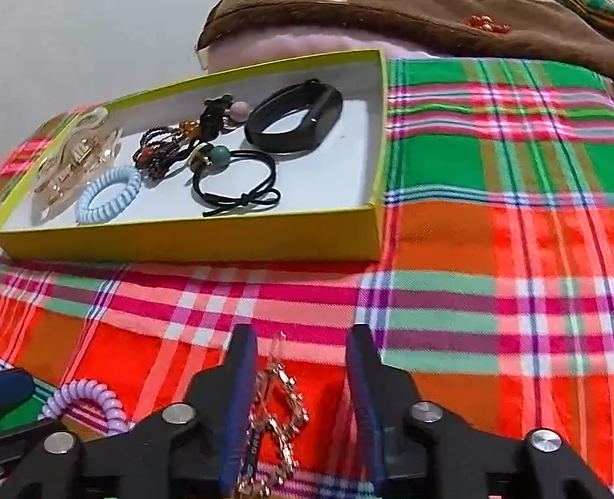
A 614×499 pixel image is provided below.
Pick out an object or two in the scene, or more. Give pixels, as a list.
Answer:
- gold chain (272, 418)

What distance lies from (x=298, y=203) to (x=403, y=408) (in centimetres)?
13.7

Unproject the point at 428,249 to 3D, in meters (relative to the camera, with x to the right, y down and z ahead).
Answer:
(0.052, 0.000, 0.165)

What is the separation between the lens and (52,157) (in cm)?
26.4

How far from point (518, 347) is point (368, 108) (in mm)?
177

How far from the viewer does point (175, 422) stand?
7.6cm

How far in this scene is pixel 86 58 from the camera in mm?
827

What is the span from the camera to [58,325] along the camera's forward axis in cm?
19.0

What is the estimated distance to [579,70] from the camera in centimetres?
22.9

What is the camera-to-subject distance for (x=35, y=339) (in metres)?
0.187

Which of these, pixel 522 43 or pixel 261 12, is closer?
pixel 522 43

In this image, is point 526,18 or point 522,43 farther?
point 526,18

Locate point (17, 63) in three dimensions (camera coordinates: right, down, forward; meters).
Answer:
(-0.684, -0.436, 0.683)

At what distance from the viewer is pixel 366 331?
119 mm

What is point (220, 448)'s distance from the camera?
73 mm

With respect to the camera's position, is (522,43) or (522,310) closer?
(522,310)

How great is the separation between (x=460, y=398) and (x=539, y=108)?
190mm

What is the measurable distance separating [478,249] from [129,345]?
16.3 centimetres
